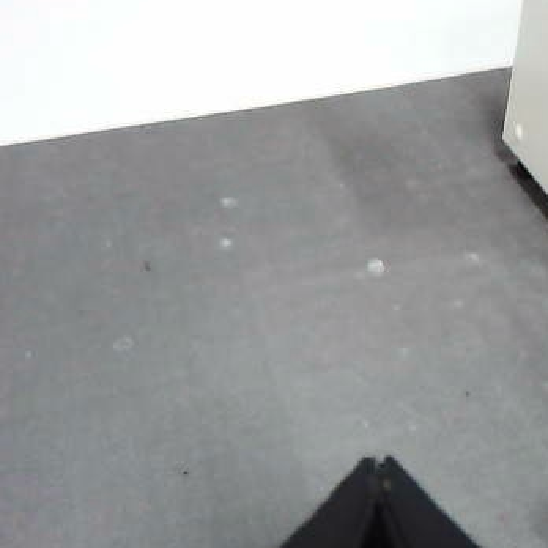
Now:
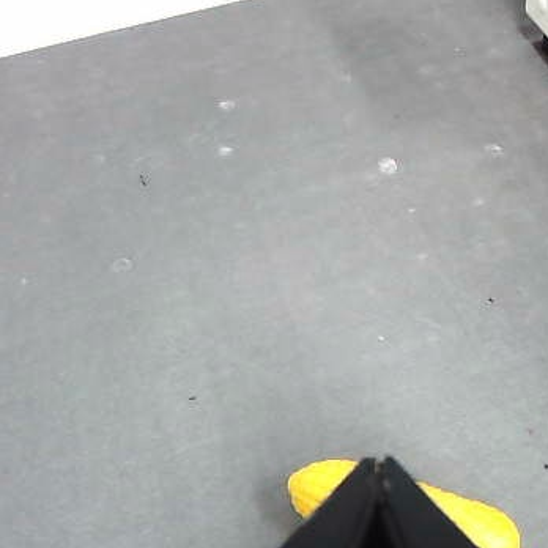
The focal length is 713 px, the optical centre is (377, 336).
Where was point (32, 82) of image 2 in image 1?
[45, 169]
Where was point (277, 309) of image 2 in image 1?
[270, 392]
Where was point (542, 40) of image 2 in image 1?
[516, 164]
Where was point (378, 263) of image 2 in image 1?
[365, 355]
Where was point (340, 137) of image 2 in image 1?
[333, 238]
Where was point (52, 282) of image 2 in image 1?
[56, 357]
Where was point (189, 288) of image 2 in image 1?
[187, 369]
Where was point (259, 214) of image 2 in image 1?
[255, 304]
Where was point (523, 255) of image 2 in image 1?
[497, 355]
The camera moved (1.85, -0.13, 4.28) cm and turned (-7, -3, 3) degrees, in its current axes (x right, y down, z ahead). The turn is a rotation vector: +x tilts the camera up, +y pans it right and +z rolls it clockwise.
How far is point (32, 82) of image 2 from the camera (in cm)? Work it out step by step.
Match in image 1: (45, 169)
Lens distortion: small
Without the rotation = (45, 169) rotated by (7, 3, -3) degrees = (68, 96)
Shift in x = 68 - 32 = 36 px
Pixels from centre = 68 - 377 = -309 px
Depth = (focal length · move right - pixels from centre · move ahead) / shift = (713 · 1.85 - (-309) · 4.28) / 36 = (1319.05 - (-1322.52)) / 36 = 2641.57 / 36 = 73.4 cm
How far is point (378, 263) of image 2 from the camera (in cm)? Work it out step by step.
Match in image 1: (365, 355)
Lens distortion: small
Without the rotation = (365, 355) rotated by (7, 3, -3) degrees = (401, 267)
Shift in x = 401 - 378 = 23 px
Pixels from centre = 401 - 377 = 24 px
Depth = (focal length · move right - pixels from centre · move ahead) / shift = (713 · 1.85 - 24 · 4.28) / 23 = (1319.05 - 102.72) / 23 = 1216.33 / 23 = 52.9 cm
